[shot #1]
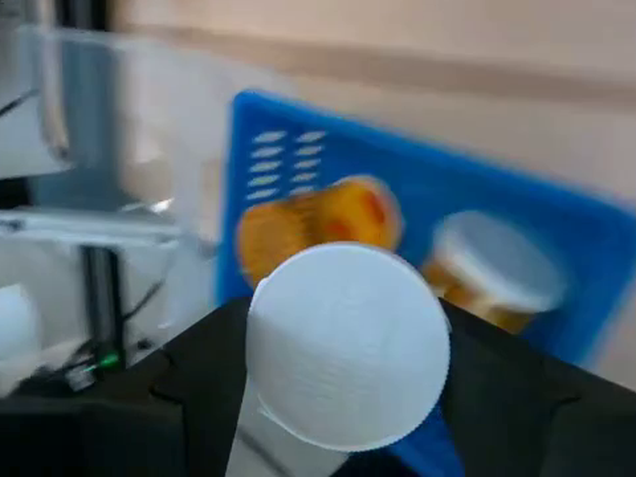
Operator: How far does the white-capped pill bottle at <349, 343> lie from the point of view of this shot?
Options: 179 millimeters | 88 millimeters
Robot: 88 millimeters
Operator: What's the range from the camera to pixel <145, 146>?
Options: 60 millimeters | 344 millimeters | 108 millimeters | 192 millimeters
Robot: 344 millimeters
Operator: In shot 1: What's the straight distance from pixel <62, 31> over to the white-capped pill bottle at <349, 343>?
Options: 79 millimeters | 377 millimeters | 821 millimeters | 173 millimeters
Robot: 377 millimeters
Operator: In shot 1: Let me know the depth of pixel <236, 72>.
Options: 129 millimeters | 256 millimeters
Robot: 256 millimeters
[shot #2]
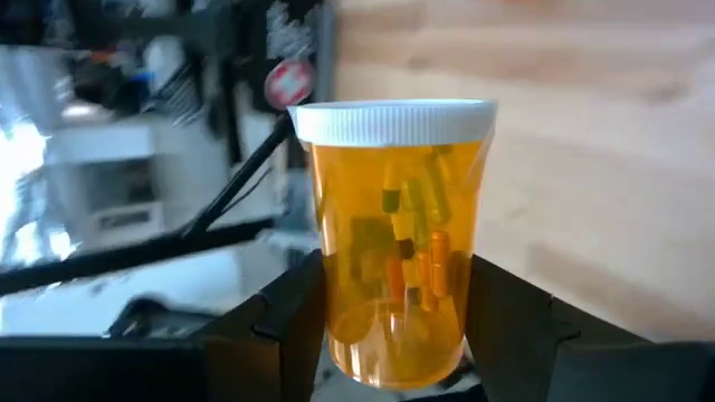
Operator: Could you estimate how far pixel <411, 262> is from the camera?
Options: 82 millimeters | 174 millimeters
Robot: 82 millimeters
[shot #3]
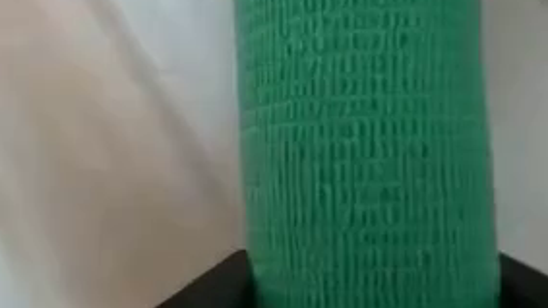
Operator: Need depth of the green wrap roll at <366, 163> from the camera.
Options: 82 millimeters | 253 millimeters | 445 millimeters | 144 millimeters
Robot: 82 millimeters
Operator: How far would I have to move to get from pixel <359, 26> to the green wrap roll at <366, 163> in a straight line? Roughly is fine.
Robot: 18 millimeters
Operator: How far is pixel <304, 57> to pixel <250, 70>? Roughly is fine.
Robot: 10 millimeters
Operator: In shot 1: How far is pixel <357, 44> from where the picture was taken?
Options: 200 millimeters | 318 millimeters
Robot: 200 millimeters
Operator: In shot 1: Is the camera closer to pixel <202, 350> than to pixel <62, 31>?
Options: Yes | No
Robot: Yes
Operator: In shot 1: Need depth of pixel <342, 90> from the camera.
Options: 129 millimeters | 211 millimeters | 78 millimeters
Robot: 211 millimeters
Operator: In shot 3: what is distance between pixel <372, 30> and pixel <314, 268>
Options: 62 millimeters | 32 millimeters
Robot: 32 millimeters
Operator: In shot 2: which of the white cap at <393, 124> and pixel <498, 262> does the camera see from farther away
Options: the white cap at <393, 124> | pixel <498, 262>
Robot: pixel <498, 262>
